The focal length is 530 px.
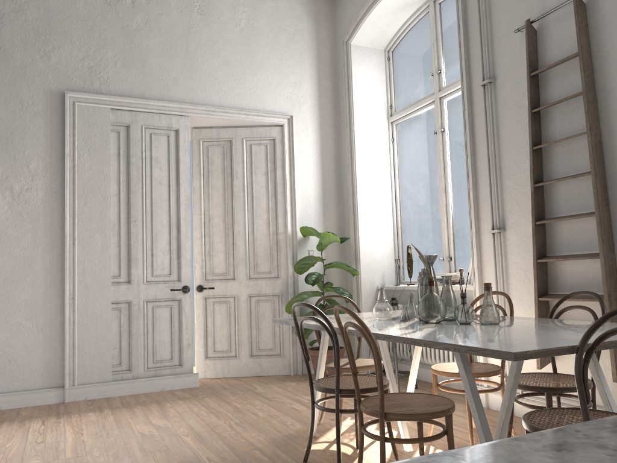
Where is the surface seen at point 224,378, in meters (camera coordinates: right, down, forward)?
(-0.92, 1.56, 5.85)

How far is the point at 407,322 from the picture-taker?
3.00 m

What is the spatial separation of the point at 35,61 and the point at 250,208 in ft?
8.37

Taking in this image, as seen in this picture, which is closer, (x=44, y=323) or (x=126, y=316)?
(x=44, y=323)

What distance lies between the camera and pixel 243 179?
19.9ft

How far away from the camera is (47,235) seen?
16.4 feet

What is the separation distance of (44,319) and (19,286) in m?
0.37

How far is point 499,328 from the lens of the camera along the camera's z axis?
2.50 metres

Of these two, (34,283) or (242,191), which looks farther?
(242,191)

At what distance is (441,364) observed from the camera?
3556 millimetres

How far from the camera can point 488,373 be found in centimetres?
320

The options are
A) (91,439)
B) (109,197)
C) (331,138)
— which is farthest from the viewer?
(331,138)

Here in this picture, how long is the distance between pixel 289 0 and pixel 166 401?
4.64m

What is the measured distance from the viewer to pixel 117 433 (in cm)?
381

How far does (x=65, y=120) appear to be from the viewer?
5097 millimetres

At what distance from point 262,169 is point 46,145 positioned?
2217mm

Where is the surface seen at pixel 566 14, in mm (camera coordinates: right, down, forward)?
(1701, -1461, 3528)

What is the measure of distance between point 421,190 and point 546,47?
7.52 ft

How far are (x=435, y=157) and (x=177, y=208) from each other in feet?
8.98

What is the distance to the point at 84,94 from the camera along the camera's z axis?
5206mm

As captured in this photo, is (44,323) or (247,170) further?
(247,170)

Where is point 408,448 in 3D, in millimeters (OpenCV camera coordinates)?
(598, 1267, 3184)

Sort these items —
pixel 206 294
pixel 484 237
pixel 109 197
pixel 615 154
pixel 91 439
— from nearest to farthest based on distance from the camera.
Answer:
pixel 615 154, pixel 91 439, pixel 484 237, pixel 109 197, pixel 206 294
